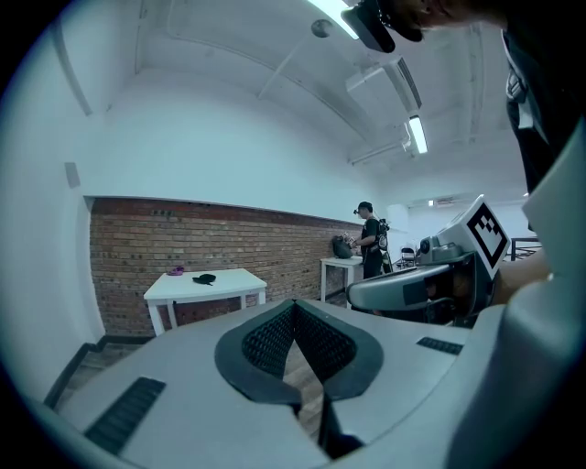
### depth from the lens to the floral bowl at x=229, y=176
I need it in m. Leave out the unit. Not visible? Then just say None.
None

